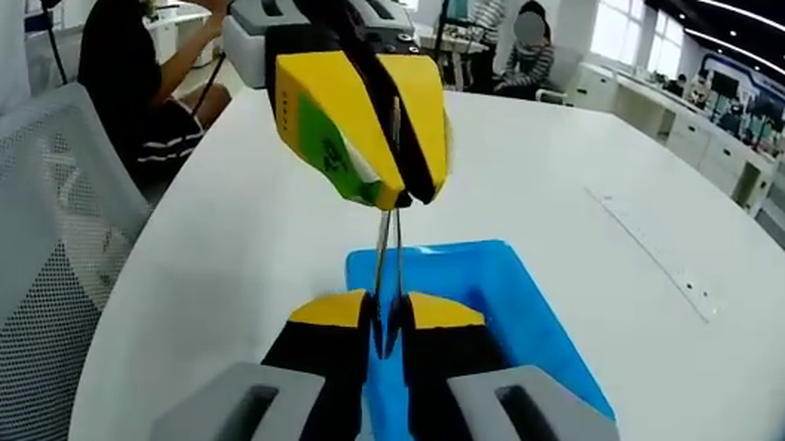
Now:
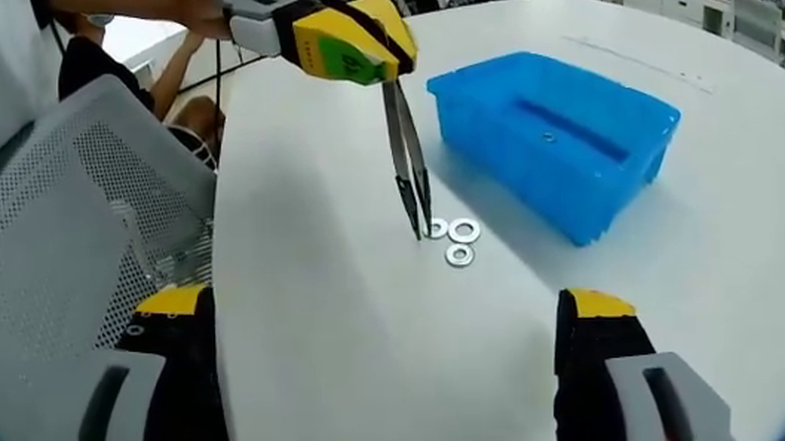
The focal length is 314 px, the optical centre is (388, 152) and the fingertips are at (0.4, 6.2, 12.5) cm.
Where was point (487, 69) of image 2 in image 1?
[445, 257]
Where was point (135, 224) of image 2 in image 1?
[61, 245]
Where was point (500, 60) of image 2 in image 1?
[469, 250]
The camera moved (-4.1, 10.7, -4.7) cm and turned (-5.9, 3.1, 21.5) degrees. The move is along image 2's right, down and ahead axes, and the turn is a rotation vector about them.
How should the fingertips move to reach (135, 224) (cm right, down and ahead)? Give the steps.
Match in image 1: (61, 245)
Lens distortion: too large to triangulate
Depth by eye ~ 19.5 cm
Right of the camera ~ -21.3 cm
Down from the camera ~ 6.1 cm
Offset = (right, down, depth) - fingertips = (-21.3, 6.1, 19.5) - (0.4, 6.2, 12.5) = (-21.7, -0.1, 7.0) cm
Between the fingers? no
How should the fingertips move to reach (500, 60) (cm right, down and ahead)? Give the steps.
Match in image 1: (469, 250)
Lens distortion: too large to triangulate
Depth by eye ~ 26.5 cm
Right of the camera ~ 10.2 cm
Down from the camera ~ -8.4 cm
Offset = (right, down, depth) - fingertips = (10.2, -8.4, 26.5) - (0.4, 6.2, 12.5) = (9.8, -14.6, 14.0) cm
Between the fingers? no
